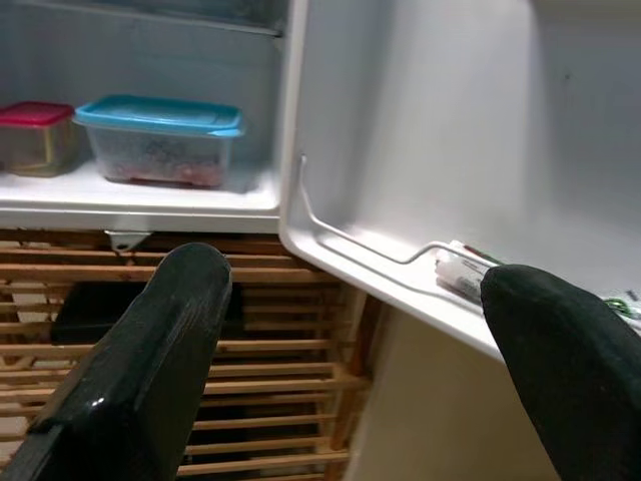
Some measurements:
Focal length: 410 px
The spot at column 507, row 331 lies at roughly 9.2 cm from the camera.
For the spot at column 165, row 243 versus the spot at column 481, row 62, the deeper object is the spot at column 165, row 243.
The spot at column 474, row 207 sits 30.2 cm from the camera.
Seen from the camera, the spot at column 470, row 306 lies at a depth of 29.2 cm.
In camera coordinates, the spot at column 349, row 385 has a depth of 61.6 cm.
